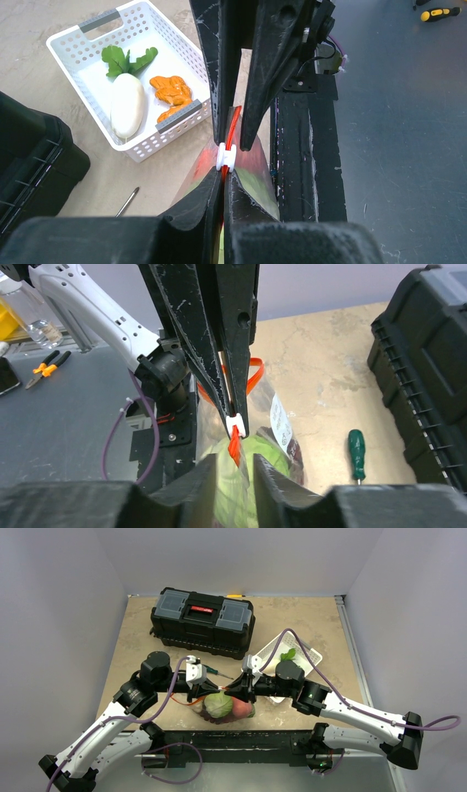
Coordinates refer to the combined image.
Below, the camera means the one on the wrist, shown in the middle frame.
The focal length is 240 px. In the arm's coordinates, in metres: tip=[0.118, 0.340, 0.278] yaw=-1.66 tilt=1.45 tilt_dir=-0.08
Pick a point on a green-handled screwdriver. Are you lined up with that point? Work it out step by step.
Green-handled screwdriver: at (357, 454)
Going straight down, the gripper lands at: (242, 504)
Gap right in the picture ≈ 0.186 m
Gap up in the picture ≈ 0.120 m
Picture right, in the arm's axes = (cos(yaw), sin(yaw)) = (cos(-1.66), sin(-1.66)) = (-0.089, -0.996)
Picture up, in the arm's axes = (-sin(yaw), cos(yaw)) = (0.996, -0.089)
Move = gap right × picture right + gap up × picture up = 0.186 × (-0.089, -0.996) + 0.120 × (0.996, -0.089) = (0.103, -0.196) m
New position = tip + move = (0.118, 0.340) + (0.103, -0.196) = (0.221, 0.144) m
Distance to move = √(0.103² + (-0.196)²) = 0.221 m
Lined up (within 0.02 m)? 0.221 ≥ 0.02, so no
